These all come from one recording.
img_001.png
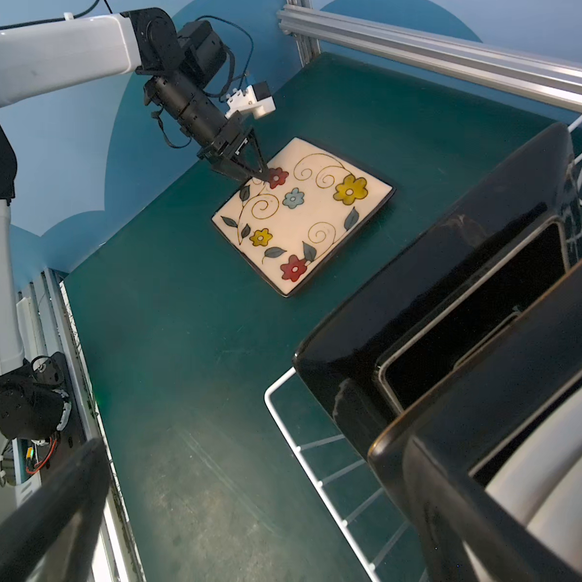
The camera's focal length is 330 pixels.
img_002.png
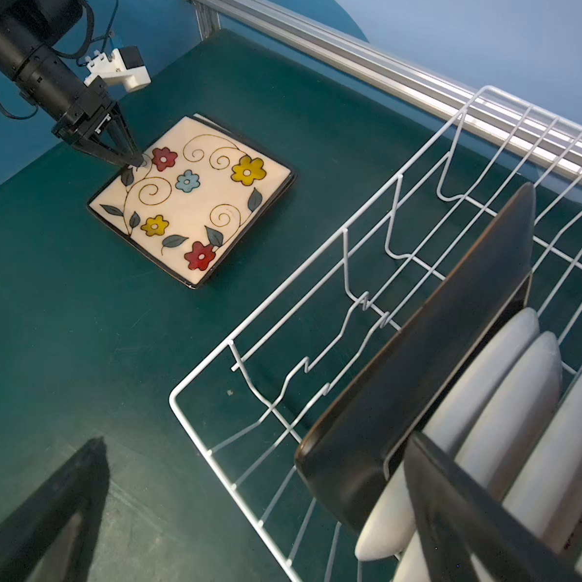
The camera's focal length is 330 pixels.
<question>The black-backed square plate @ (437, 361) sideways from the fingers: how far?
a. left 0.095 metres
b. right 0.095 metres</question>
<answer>b.</answer>
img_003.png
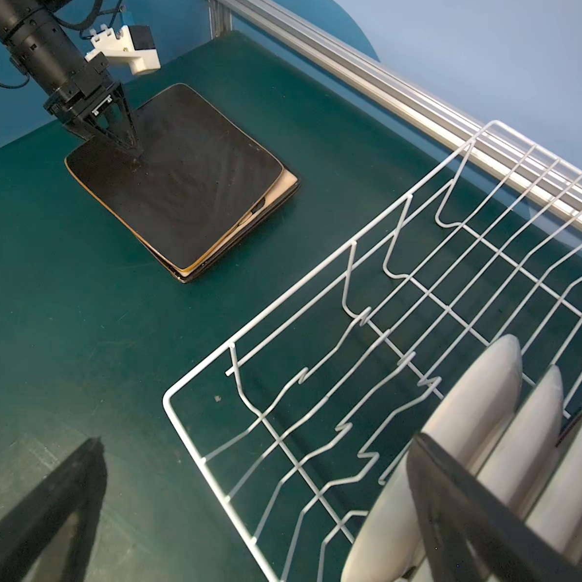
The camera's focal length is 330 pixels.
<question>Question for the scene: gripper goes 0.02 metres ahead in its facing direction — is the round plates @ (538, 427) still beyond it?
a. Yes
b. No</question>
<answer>a.</answer>
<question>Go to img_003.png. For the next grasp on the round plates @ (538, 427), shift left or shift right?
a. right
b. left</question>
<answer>a.</answer>
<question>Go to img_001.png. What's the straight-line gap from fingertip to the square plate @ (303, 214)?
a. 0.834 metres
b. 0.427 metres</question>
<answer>b.</answer>
